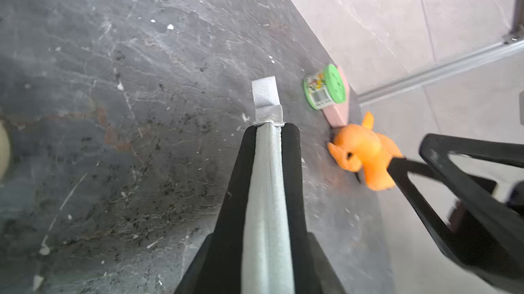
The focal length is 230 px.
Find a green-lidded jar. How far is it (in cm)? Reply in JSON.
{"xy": [323, 85], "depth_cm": 39.3}
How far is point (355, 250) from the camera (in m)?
0.389
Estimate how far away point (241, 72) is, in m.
0.279
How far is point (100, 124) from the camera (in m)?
0.144
